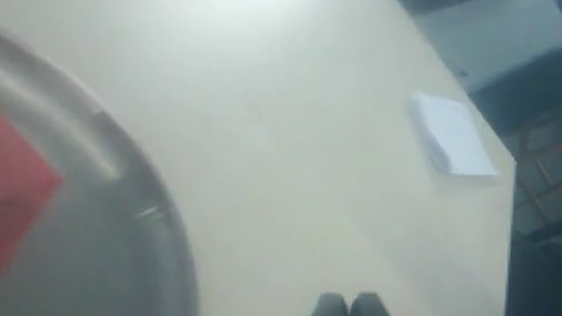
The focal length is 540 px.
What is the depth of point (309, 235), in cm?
39.2
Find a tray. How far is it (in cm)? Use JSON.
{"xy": [122, 289], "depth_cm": 27.8}
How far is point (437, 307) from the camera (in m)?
0.47
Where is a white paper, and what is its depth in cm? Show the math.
Position in the image: (452, 134)
Edge pixels: (430, 95), (469, 176)
Apparent size = sqrt((469 - 430)**2 + (176 - 95)**2) = 90 px
True size ~ 10.3 cm
Depth = focal length * true size / apparent size = 540 * 10.3 / 90 = 61.8 cm
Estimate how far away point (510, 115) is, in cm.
170.9
